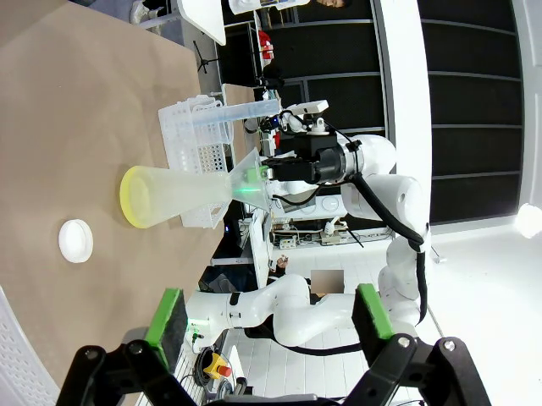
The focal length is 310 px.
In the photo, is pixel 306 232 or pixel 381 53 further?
pixel 306 232

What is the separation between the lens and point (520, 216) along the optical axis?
8.229ft

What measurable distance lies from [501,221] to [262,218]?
5004mm

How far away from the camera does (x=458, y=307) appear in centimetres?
317.2

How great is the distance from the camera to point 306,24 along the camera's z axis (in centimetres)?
382.1

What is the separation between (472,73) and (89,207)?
519.6 centimetres

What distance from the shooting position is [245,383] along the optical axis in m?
1.109

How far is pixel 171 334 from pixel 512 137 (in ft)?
19.694

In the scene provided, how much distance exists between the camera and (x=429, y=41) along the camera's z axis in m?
3.569

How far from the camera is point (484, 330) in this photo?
272.0cm

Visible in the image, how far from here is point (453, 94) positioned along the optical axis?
3.870m

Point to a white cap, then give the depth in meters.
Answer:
[74,239], 0.317 meters

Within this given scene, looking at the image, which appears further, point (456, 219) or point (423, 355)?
point (456, 219)

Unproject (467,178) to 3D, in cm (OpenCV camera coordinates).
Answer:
(335.9, -50.9, 445.2)

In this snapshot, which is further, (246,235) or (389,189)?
(246,235)

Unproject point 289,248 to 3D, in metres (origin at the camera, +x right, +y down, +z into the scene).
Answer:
(0.336, 0.682, 5.246)

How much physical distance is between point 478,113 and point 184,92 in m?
4.966

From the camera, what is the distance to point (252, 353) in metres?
3.134
